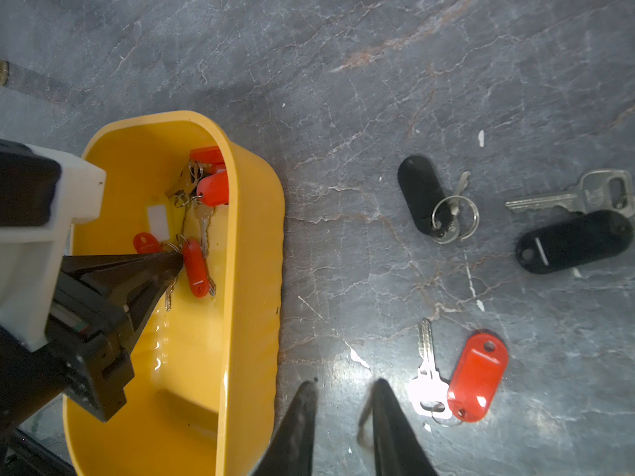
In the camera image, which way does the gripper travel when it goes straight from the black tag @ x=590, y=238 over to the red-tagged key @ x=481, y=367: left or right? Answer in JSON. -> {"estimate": "left"}
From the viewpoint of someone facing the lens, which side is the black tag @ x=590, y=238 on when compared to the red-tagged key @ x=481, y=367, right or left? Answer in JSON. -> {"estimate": "left"}
